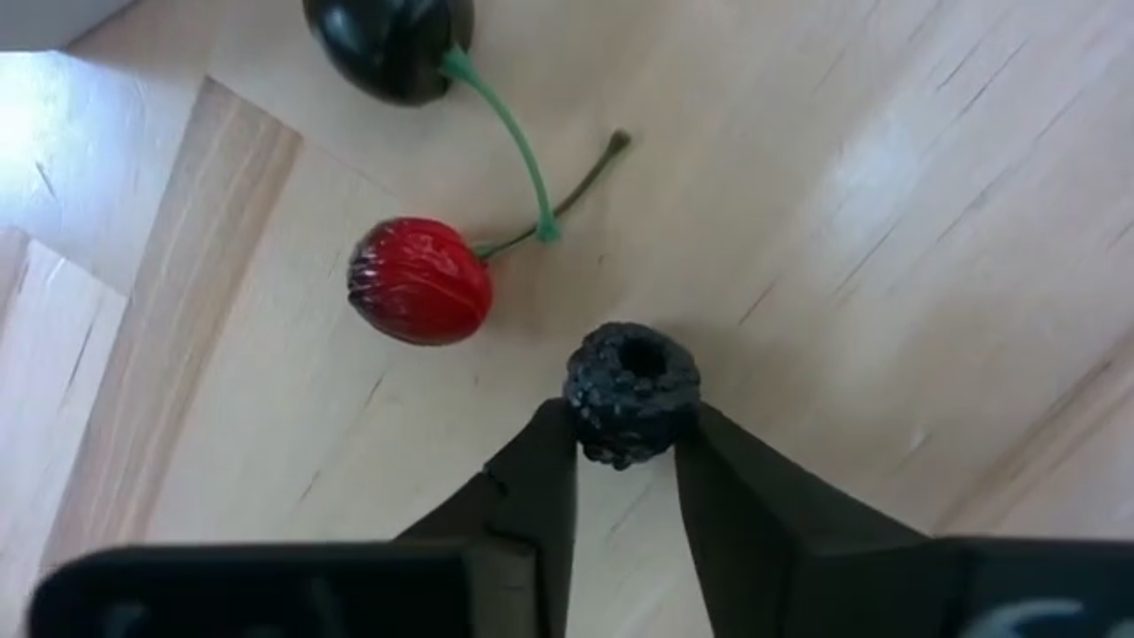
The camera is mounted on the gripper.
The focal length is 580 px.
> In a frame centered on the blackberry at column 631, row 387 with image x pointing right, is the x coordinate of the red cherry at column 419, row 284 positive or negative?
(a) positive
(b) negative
(b) negative
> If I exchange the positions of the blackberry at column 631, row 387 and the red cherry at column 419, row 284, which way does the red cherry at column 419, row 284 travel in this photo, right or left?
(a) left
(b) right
(b) right
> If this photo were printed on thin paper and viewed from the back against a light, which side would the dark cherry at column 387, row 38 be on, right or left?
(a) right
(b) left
(a) right
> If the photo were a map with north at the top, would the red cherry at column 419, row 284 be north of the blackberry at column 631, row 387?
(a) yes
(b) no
(a) yes
